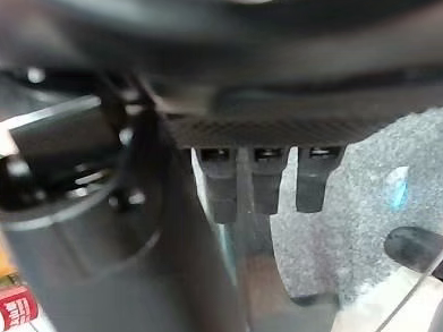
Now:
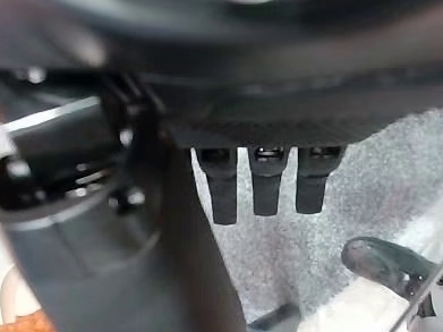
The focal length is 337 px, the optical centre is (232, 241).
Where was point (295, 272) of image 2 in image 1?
[336, 261]
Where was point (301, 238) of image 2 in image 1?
[345, 227]
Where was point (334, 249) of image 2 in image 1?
[378, 239]
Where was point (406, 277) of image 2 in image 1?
out of view
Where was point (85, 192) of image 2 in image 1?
on the gripper
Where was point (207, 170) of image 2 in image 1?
on the gripper
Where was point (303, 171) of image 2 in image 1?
on the gripper
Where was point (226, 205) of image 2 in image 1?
on the gripper
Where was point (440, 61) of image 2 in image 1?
on the gripper
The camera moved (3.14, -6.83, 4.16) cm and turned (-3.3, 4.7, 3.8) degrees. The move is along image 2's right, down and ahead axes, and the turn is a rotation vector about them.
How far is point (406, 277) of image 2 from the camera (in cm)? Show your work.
Same point in image 1: out of view, so can't triangulate
Estimated depth ≈ 56.3 cm
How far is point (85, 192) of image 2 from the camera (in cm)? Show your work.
Same point in image 1: it moves with the camera, so can't triangulate
Estimated depth ≈ 4.8 cm
